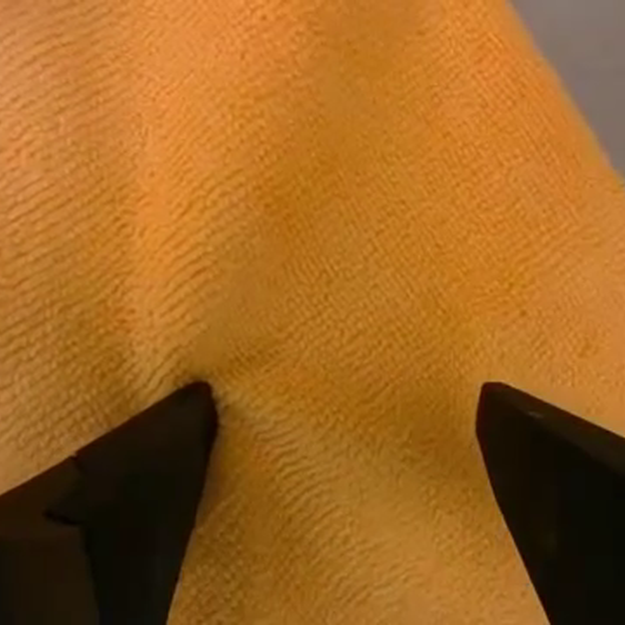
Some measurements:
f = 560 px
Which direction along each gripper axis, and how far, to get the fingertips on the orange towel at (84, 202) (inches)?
1.8 inches left, 1.6 inches up and 0.2 inches forward, relative to the hand.
